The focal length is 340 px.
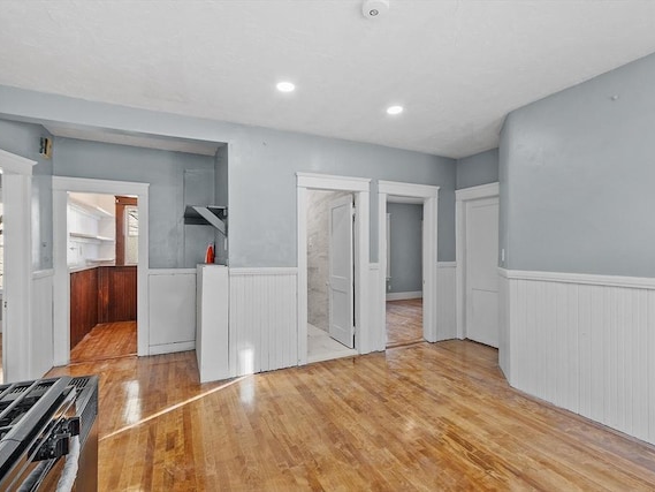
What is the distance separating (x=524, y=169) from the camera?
3.19 m

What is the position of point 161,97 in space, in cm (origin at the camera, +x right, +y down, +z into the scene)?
(-144, -129, 299)

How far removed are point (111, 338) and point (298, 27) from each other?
16.1 feet

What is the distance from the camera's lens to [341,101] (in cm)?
309

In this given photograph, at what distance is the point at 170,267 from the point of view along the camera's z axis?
14.6ft

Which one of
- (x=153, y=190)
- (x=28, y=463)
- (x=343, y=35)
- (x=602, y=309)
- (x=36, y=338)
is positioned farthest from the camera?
(x=153, y=190)

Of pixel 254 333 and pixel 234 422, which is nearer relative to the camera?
pixel 234 422

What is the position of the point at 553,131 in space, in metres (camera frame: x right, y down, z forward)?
(1.96, -0.99, 2.91)

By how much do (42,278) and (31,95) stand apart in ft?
5.89

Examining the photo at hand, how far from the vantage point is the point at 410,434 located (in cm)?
242

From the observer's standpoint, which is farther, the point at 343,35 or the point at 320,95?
the point at 320,95

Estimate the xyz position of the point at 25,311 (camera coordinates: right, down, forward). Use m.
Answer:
(-2.83, 0.62, 3.25)

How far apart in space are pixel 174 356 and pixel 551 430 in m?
3.99

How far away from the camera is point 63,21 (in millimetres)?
2008

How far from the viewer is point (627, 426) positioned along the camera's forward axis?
2393 millimetres

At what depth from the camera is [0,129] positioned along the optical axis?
2984 millimetres

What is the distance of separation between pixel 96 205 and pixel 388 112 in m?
7.44

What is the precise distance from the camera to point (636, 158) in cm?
238

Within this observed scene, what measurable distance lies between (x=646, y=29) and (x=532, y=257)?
1774 mm

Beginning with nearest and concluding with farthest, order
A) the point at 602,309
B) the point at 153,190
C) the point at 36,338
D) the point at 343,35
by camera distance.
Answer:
the point at 343,35
the point at 602,309
the point at 36,338
the point at 153,190

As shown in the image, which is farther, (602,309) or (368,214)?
(368,214)

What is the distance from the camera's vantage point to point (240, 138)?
365cm

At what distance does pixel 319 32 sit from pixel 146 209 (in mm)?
3253
